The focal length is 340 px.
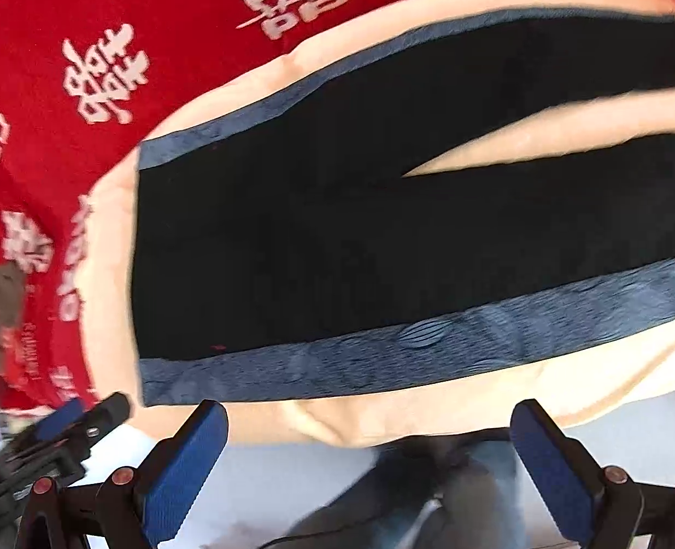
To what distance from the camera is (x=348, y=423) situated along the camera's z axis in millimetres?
315

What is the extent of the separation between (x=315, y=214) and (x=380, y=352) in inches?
5.15

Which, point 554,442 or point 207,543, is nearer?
point 554,442

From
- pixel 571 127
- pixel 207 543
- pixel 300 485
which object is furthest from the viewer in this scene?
pixel 207 543

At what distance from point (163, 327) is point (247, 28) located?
41.8 centimetres

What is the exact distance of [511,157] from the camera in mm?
234

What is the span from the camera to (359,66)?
1.060ft

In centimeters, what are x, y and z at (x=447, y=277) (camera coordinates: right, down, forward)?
(7.6, 0.1, 22.5)

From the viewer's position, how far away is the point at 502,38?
25.1 centimetres

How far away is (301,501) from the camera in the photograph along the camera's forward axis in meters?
0.780

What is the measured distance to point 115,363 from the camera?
438mm

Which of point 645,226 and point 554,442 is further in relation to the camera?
point 645,226

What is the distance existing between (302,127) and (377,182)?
0.430 feet

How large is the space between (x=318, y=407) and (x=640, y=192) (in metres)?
0.347

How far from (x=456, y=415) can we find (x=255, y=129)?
387mm

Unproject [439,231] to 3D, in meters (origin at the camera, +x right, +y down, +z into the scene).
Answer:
(0.072, -0.032, 0.231)

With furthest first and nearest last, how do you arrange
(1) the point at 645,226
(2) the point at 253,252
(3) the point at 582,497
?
(2) the point at 253,252 → (1) the point at 645,226 → (3) the point at 582,497

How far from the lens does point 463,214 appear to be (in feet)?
0.742

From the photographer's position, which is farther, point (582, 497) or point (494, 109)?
point (494, 109)

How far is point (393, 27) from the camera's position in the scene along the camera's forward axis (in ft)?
1.061

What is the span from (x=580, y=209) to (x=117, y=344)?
0.590 metres

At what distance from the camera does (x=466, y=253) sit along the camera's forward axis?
0.718 ft

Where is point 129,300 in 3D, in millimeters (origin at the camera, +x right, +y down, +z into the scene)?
(-267, 27, 372)
